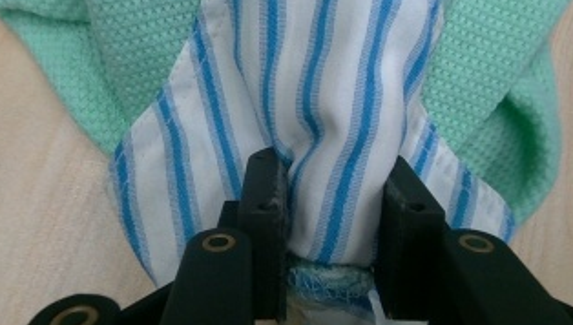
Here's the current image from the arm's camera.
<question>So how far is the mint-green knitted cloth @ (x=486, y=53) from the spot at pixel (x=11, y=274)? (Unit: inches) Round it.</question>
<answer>6 inches</answer>
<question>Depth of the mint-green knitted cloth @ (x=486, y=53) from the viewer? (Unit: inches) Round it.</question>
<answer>4 inches</answer>
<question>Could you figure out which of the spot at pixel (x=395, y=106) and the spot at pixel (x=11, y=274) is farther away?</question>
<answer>The spot at pixel (x=11, y=274)</answer>
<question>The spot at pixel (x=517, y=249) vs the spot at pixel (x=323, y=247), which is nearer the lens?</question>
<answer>The spot at pixel (x=323, y=247)</answer>
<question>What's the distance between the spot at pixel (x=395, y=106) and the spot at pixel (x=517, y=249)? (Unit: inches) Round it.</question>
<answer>3 inches</answer>
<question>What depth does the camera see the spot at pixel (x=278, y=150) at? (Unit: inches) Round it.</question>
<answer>4 inches</answer>
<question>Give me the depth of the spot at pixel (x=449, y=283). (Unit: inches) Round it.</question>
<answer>3 inches</answer>
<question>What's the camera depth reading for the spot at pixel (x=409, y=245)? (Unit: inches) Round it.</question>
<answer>3 inches</answer>
